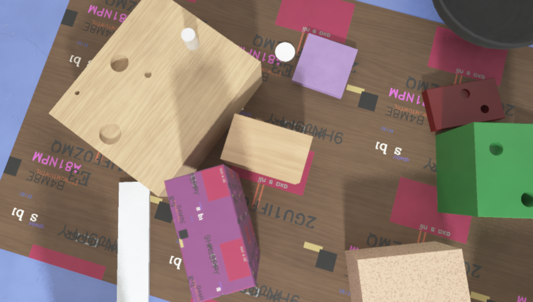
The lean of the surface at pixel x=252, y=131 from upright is 90°.
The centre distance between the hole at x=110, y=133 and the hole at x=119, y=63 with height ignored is 6.6 centimeters.
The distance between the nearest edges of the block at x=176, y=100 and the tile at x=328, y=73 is 3.2 centimeters.
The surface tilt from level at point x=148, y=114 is 0°.
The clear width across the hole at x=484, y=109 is 0.9 centimeters.
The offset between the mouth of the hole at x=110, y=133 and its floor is 0.4 centimeters.
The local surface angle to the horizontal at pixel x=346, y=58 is 0°.
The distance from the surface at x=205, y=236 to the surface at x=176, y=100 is 13.4 centimeters.
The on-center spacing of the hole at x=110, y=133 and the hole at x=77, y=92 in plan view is 5.0 centimeters.
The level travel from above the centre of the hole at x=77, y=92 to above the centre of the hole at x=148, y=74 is 6.6 centimeters.
